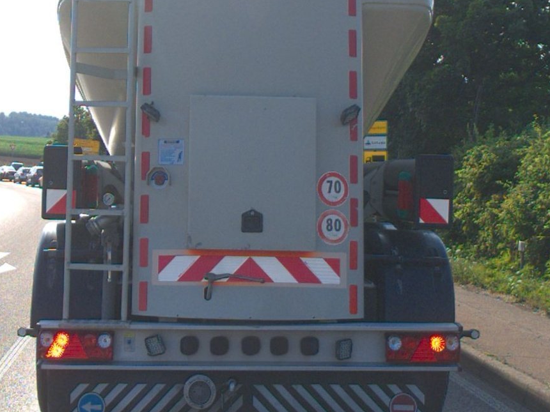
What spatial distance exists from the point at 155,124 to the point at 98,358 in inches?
52.1

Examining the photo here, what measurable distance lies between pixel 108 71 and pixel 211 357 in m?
2.02

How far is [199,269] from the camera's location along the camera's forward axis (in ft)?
19.2

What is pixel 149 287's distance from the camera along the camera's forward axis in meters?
5.86

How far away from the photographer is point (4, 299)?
42.5 feet

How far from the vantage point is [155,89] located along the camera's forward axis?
19.6 feet

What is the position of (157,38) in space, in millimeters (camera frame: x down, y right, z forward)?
(-954, -697, 6089)

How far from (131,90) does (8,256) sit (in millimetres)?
13838

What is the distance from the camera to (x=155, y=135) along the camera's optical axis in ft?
19.6

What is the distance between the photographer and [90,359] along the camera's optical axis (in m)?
5.74

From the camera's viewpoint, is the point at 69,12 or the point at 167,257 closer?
the point at 167,257

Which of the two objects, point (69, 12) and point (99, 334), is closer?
point (99, 334)

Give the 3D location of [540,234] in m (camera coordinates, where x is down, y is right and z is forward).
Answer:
(0.39, 3.80, 15.12)

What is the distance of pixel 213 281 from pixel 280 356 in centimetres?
59

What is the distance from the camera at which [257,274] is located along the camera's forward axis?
19.3ft

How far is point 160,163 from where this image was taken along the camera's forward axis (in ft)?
19.3

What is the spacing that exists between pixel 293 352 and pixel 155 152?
4.45 feet

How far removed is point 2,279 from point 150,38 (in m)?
10.1

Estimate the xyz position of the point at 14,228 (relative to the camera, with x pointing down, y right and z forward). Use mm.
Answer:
(627, -7647, 29931)

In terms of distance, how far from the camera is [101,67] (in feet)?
22.0
